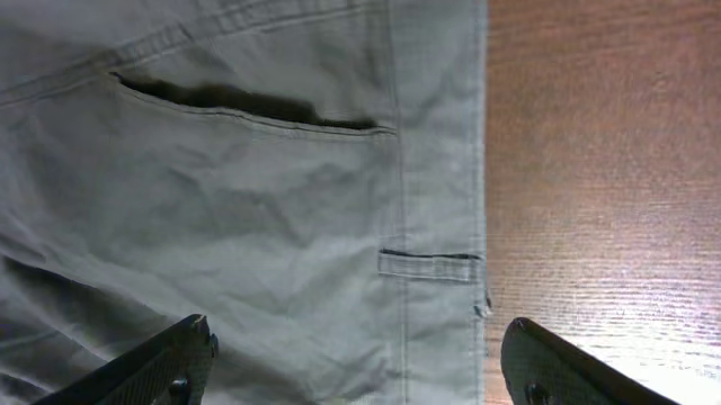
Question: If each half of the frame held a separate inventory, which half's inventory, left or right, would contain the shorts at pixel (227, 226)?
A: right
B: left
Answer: B

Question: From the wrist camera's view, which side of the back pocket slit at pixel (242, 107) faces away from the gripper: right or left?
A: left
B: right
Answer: A

